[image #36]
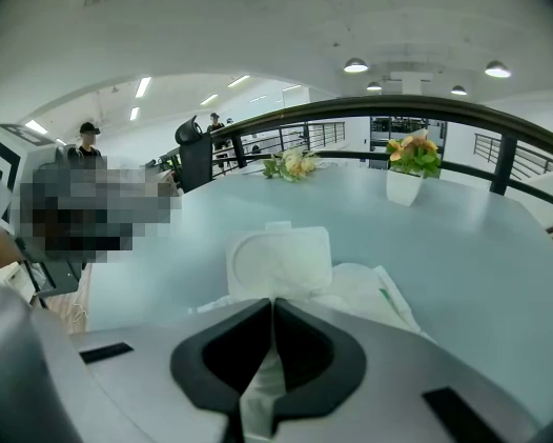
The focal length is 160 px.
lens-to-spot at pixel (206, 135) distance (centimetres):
93.0
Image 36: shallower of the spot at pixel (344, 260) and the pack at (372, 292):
pack at (372, 292)
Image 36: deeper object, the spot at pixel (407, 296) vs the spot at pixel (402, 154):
spot at pixel (402, 154)
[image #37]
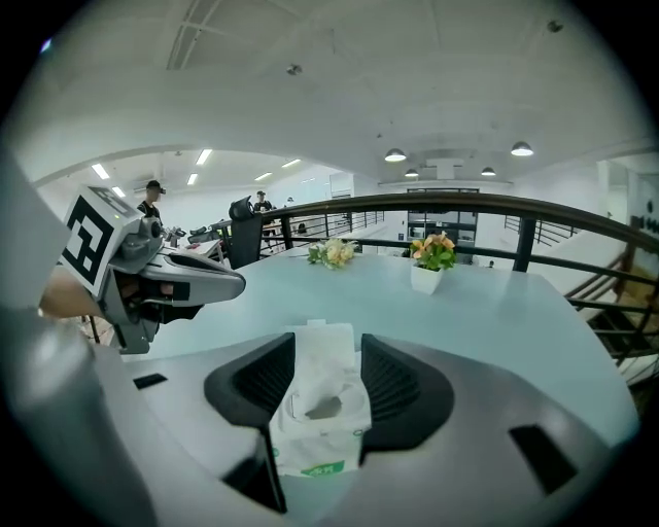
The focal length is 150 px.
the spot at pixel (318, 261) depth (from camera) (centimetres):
62.2
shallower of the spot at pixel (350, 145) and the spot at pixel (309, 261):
spot at pixel (309, 261)
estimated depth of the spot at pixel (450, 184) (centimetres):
456.5
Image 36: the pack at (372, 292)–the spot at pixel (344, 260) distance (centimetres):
7.2
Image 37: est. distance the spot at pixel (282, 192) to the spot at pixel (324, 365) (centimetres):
597.1
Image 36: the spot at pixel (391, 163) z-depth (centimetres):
26.7
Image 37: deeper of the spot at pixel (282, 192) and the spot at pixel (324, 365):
spot at pixel (282, 192)
